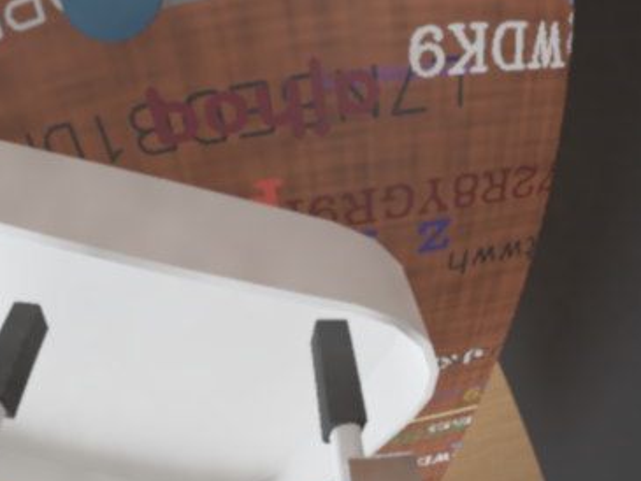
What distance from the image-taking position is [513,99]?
0.398ft

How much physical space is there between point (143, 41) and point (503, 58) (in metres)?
0.10

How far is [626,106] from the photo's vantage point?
0.41 m

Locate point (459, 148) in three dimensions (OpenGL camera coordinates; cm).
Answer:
(4.2, 2.7, -12.9)

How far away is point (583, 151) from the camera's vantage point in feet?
1.66

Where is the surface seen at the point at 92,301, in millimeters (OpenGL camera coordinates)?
(-80, -22, -143)

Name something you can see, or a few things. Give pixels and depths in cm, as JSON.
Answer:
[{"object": "tray", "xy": [122, 343], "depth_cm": 15.9}]

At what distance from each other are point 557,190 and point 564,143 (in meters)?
0.07

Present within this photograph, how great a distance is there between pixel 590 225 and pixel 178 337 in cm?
54.8

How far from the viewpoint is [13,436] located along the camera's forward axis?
20.8 cm

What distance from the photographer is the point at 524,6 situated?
0.10 m

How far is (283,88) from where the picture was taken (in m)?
0.11

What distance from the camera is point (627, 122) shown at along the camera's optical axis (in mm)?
409

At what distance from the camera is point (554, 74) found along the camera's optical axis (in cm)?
11.8
